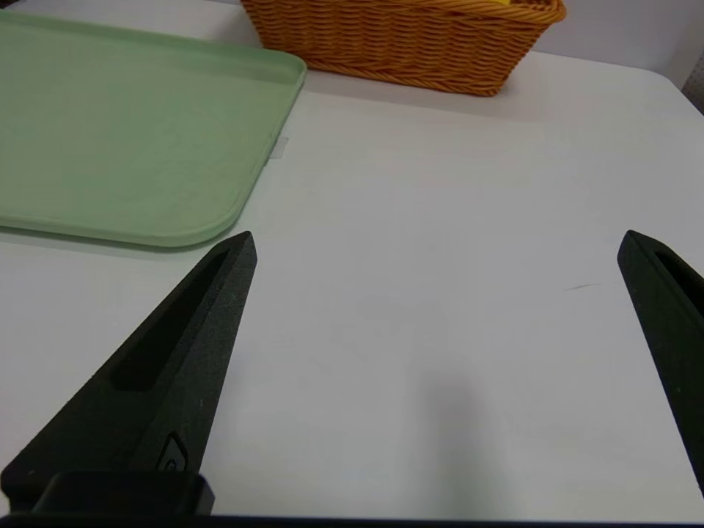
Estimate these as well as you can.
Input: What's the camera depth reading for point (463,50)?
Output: From the viewpoint of this photo, point (463,50) is 40.5 cm away.
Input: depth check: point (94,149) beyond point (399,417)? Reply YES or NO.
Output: YES
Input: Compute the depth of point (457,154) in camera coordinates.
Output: The range from the camera to point (457,154) is 36.4 cm.
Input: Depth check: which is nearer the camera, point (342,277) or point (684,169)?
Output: In the comparison between point (342,277) and point (684,169), the closer to the camera is point (342,277).
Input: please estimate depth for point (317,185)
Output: The estimated depth of point (317,185) from the camera is 31.7 cm.
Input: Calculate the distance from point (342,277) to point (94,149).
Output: Between point (342,277) and point (94,149), the distance is 19.3 cm.
